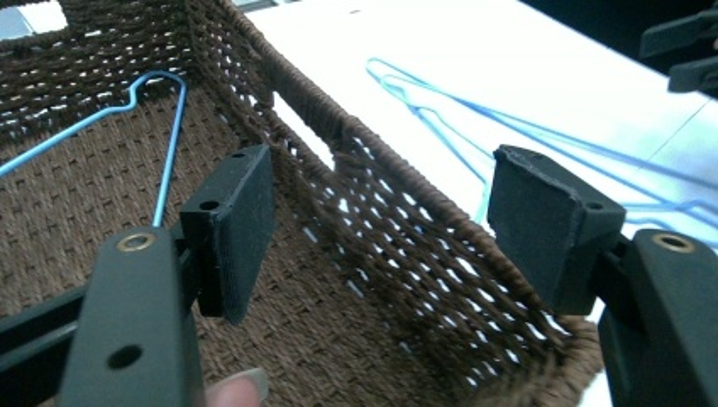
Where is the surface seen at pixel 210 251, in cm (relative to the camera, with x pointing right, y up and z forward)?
(-3.1, -1.0, 7.7)

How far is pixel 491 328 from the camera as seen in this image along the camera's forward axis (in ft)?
0.538

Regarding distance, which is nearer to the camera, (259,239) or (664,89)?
(259,239)

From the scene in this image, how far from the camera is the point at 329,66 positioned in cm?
41.9

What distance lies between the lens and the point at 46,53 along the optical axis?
0.280 meters

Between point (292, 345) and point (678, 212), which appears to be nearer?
point (292, 345)

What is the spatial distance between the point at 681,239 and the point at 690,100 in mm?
558

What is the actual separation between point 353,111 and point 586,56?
14.58 inches

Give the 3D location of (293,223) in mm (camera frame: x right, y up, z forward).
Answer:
(-49, -15, 278)

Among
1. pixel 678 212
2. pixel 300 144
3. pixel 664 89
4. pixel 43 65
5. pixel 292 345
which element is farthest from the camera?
pixel 664 89

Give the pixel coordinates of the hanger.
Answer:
[171,143]

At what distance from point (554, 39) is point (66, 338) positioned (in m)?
0.635

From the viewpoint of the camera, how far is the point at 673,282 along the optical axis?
0.203 ft

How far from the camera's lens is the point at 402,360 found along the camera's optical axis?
22.6cm

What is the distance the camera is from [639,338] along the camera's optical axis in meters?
0.068

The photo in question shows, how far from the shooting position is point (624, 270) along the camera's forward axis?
73 mm

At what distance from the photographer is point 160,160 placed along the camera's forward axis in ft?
0.978

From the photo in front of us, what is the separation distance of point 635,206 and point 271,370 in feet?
1.152
